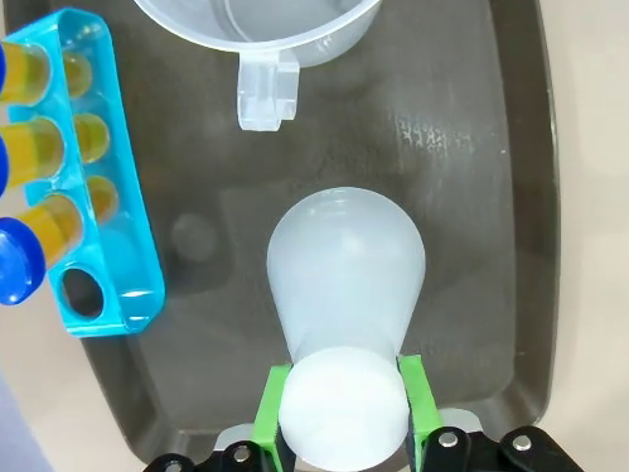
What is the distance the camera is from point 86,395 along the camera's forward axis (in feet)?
1.006

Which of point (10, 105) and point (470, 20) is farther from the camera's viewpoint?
point (470, 20)

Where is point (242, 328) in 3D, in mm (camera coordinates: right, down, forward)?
(-45, 57, 277)

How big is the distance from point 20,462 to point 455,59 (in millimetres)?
2228

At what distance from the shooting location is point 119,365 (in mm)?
275

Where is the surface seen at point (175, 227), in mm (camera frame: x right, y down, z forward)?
(-81, -5, 260)

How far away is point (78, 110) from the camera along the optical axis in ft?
0.647

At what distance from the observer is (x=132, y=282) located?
23.0cm

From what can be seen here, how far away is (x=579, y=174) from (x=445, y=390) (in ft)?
0.535

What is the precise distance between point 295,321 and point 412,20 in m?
0.167

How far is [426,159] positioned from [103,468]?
0.353 meters

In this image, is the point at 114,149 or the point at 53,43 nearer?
the point at 53,43

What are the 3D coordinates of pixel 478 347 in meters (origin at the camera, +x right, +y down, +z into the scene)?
(0.105, 0.070, 0.274)

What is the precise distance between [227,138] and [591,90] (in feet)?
0.707

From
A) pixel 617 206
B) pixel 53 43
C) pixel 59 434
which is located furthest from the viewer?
pixel 59 434

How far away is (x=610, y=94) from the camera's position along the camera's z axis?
0.750ft

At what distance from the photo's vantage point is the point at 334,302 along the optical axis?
0.165 meters

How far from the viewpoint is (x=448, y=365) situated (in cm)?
27.9

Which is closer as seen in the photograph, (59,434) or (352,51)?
(352,51)

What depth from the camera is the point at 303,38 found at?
0.122 m

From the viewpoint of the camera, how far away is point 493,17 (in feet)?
0.716

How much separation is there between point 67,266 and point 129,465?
0.214 m

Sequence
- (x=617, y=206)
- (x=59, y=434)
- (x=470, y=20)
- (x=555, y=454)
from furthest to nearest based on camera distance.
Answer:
(x=59, y=434) → (x=617, y=206) → (x=470, y=20) → (x=555, y=454)
